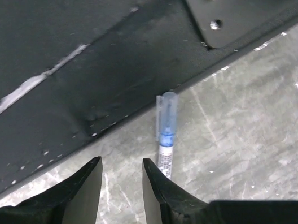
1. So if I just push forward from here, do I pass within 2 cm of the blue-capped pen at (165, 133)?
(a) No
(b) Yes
a
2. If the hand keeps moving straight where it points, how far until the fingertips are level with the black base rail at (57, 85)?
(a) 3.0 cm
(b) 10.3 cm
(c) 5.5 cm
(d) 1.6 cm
c
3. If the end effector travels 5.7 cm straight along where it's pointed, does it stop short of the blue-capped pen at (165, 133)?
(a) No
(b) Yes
a
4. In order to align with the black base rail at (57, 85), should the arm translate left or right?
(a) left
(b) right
a
